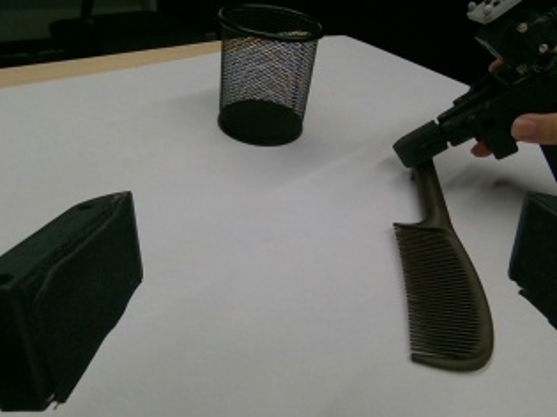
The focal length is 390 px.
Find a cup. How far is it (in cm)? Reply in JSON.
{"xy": [267, 112], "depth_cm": 33.1}
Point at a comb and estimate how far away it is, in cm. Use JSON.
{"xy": [450, 320], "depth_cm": 22.6}
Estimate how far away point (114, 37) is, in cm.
107.7
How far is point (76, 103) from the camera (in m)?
0.359
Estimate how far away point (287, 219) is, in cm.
27.9
